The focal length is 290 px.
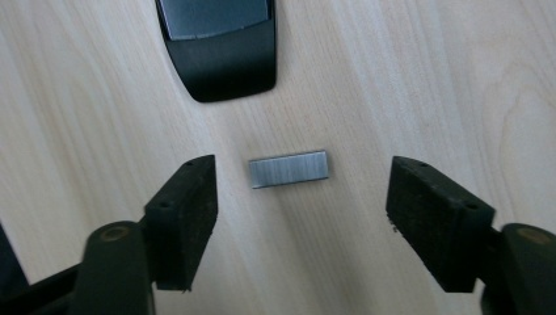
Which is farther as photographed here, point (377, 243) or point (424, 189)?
point (377, 243)

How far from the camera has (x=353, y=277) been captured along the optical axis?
0.454ft

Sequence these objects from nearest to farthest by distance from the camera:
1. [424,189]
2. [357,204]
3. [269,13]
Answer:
[424,189] → [269,13] → [357,204]

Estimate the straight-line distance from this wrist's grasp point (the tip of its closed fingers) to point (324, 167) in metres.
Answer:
0.017

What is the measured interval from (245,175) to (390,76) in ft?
0.264

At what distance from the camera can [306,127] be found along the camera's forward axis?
0.435 feet

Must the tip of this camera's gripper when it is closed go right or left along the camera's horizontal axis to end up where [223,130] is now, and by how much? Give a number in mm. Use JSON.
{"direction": "left", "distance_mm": 34}

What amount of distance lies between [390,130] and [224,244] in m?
0.095

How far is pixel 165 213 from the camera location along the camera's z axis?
0.066 m

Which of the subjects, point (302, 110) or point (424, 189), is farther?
point (302, 110)

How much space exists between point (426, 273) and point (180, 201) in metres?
0.126

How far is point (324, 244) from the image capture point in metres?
0.137

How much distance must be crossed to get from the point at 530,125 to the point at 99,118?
0.659 ft

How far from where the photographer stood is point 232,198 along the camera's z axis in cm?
13.7

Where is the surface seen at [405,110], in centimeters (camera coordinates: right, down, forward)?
(5.9, -2.1, 13.0)

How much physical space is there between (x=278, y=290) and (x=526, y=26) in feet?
0.542

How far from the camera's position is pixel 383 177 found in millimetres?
133

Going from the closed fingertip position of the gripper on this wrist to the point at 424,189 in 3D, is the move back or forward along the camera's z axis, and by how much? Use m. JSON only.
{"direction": "back", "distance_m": 0.034}

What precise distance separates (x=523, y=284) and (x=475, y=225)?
0.017 meters

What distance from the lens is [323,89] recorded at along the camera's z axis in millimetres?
131

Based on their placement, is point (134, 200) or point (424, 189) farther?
point (134, 200)

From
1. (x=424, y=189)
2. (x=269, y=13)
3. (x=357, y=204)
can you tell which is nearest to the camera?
(x=424, y=189)

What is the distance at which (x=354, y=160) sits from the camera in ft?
0.437

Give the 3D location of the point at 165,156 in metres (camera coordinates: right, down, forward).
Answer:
(-0.053, 0.000, 0.136)

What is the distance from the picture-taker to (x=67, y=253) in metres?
0.143

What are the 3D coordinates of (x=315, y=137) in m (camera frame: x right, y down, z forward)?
(0.018, -0.009, 0.133)

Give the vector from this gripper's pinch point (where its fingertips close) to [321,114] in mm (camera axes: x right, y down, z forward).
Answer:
(12, -26, 19)
